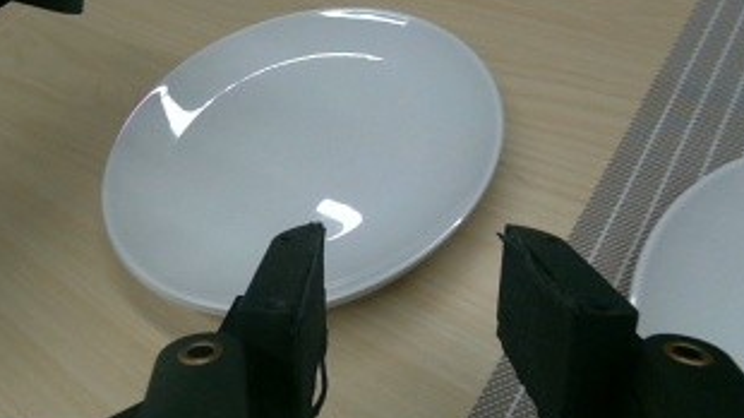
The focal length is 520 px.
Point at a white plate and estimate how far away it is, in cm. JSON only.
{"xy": [325, 121], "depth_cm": 28.9}
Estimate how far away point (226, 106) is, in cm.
30.7
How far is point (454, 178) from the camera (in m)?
0.239
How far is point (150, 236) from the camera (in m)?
0.244
